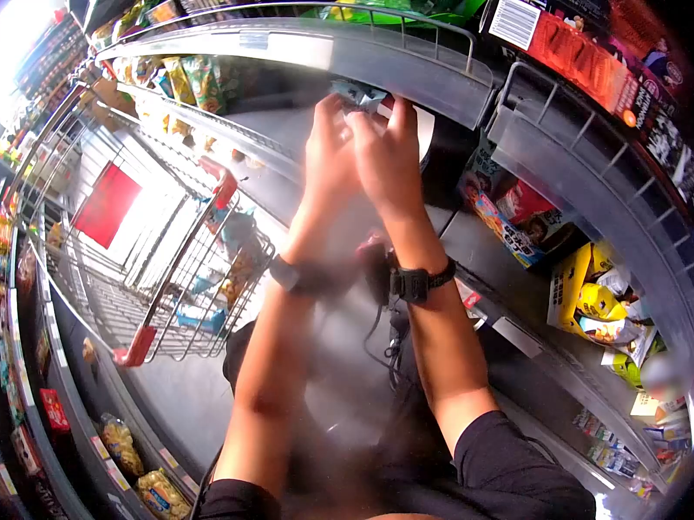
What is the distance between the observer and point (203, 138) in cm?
101.5

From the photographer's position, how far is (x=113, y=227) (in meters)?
0.551

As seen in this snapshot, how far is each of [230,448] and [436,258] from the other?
0.970ft

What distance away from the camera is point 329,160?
0.264 m

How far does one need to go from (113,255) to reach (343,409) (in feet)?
3.076

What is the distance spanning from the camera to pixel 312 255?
0.259 metres

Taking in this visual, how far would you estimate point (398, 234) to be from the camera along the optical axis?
249mm

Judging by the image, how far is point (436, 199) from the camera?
461 millimetres

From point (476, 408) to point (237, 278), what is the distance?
0.481 metres

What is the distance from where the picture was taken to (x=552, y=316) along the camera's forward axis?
1.121ft

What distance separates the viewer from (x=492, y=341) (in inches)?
15.63

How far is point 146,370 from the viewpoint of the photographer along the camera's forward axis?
857 millimetres

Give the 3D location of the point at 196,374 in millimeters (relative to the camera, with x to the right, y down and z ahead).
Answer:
(-641, 496, 935)

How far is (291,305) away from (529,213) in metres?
0.333

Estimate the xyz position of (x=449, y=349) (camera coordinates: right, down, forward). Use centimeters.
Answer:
(12.0, 10.3, 28.1)

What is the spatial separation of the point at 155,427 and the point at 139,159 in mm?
1003

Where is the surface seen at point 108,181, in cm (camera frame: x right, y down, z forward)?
(-66.4, -22.4, 49.5)
